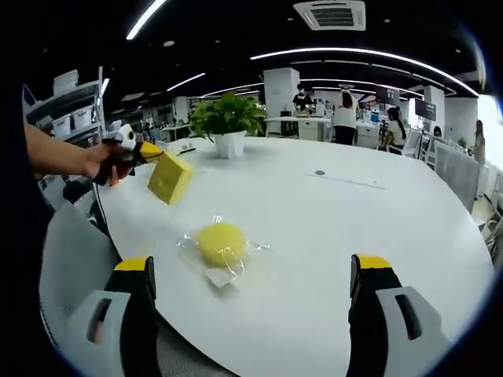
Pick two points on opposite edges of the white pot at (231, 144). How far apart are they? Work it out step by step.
True size ~ 13.7 cm
Edge pixels: (215, 147), (243, 144)
Apparent size = sqrt((243 - 215)**2 + (147 - 144)**2) = 28 px
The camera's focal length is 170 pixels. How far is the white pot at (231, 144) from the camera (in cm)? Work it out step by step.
Depth = focal length * true size / apparent size = 170 * 13.7 / 28 = 83.2 cm
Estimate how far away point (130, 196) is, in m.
0.520
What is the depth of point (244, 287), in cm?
21.4
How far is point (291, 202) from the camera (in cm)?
41.6
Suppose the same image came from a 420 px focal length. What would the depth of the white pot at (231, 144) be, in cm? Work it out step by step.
Depth = focal length * true size / apparent size = 420 * 13.7 / 28 = 205.5 cm
